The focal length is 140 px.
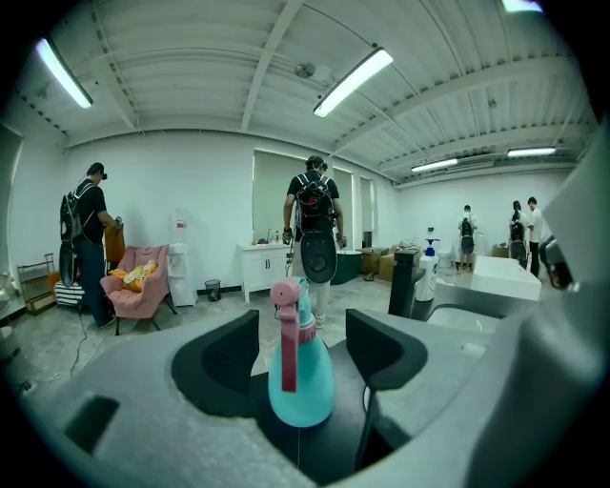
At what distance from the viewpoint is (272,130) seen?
2215 mm

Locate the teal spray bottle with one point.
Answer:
(300,376)

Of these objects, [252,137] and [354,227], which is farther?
[354,227]

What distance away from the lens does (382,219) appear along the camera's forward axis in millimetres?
4208

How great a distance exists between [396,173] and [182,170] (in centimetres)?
568.6

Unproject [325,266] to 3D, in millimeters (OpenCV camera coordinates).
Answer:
(178, 219, 1249)

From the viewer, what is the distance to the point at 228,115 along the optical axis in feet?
5.731

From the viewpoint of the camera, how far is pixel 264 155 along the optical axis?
2463 millimetres

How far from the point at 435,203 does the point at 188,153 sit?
632.3 cm

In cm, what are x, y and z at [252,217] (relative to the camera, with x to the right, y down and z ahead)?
(-91.0, -40.8, 236.2)

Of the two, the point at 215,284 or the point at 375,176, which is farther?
the point at 375,176

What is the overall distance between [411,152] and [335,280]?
3641mm

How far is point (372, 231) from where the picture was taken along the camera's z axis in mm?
4211

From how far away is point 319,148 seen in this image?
274.9 centimetres

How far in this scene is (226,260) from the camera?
215.2cm

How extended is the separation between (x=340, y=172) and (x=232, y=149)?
2.584m

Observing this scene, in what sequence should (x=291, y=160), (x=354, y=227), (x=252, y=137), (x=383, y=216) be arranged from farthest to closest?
(x=383, y=216) > (x=354, y=227) > (x=291, y=160) > (x=252, y=137)

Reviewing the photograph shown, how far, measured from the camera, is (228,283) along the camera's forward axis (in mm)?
2163
